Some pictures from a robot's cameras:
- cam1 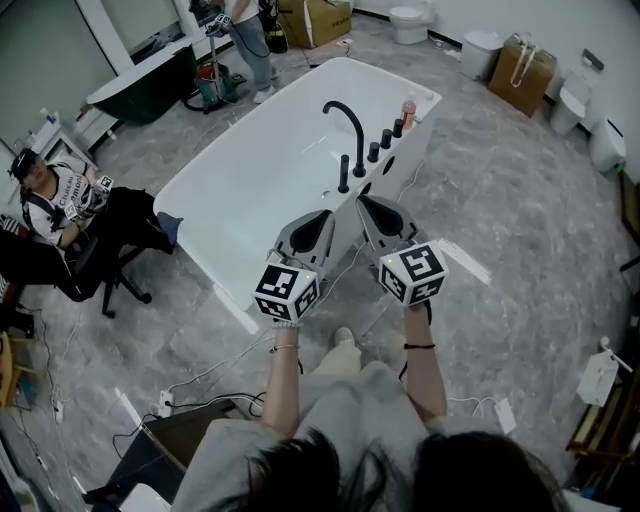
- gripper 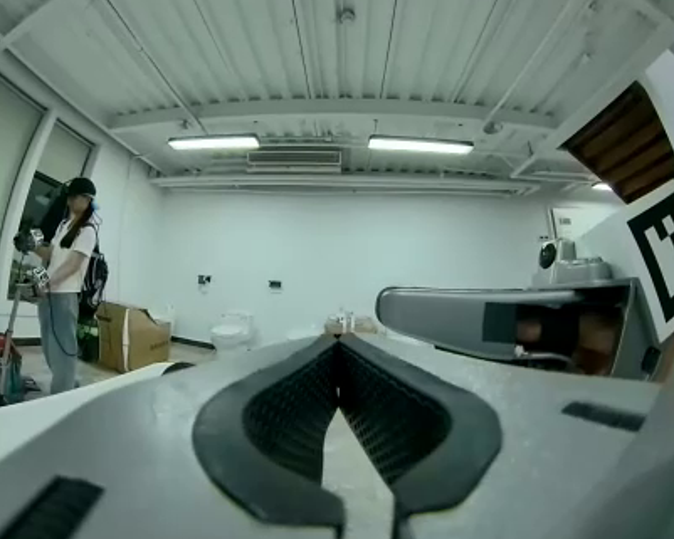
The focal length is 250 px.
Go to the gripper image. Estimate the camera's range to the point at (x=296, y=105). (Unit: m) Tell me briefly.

About 2.22m from the camera.

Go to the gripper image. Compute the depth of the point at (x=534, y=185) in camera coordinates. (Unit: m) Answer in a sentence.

I'd estimate 3.37m.

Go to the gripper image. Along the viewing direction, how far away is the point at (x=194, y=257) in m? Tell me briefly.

Depth: 3.76m.

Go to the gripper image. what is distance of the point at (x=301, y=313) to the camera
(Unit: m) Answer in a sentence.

It's 3.74m away.

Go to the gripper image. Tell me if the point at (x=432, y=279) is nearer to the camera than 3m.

no

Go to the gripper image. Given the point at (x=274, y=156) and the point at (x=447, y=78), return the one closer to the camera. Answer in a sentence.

The point at (x=447, y=78) is the nearer one.

